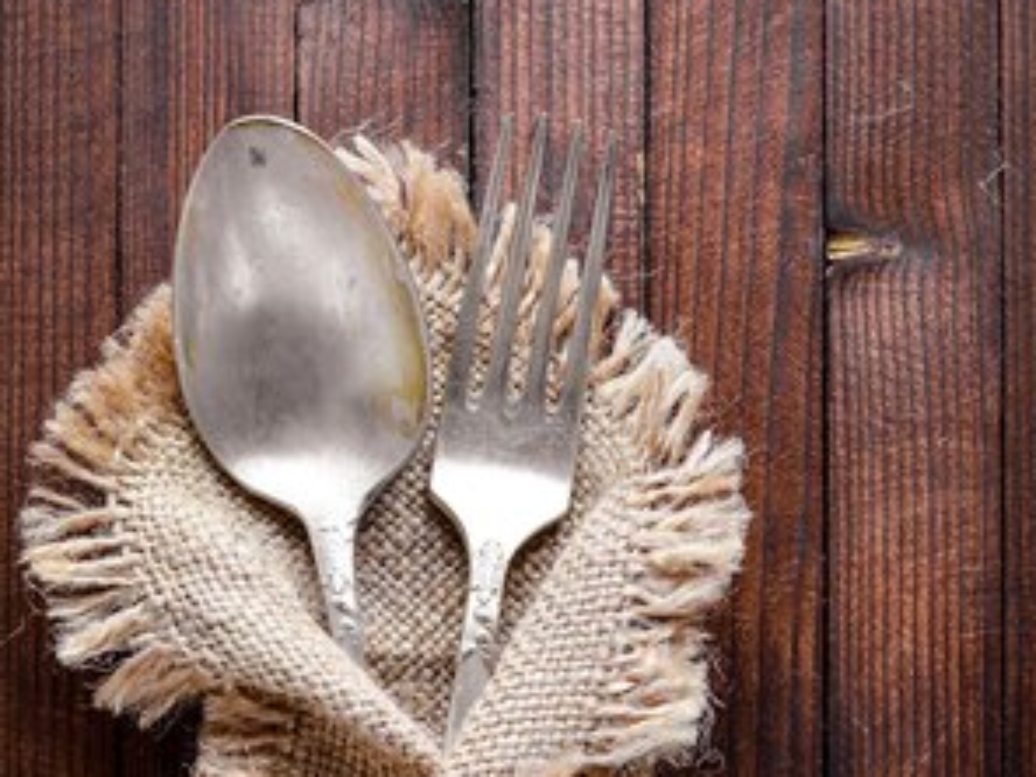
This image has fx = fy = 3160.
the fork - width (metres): 0.023
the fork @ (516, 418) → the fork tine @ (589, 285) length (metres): 0.025
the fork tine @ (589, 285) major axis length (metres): 0.048
